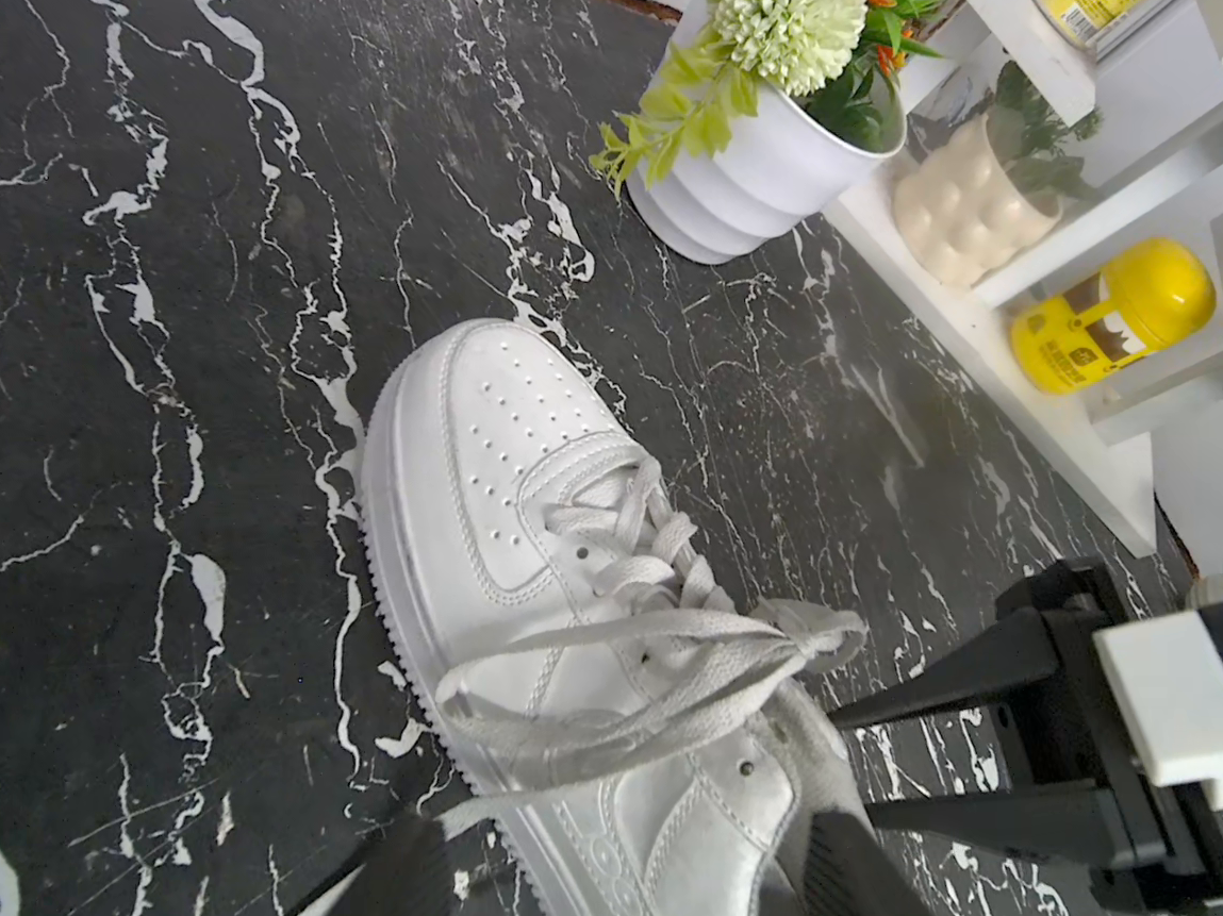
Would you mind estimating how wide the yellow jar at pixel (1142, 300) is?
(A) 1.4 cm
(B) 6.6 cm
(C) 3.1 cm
(B)
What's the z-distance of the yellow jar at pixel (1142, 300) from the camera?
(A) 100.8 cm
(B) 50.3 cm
(B)
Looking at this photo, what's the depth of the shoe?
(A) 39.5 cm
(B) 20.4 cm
(B)
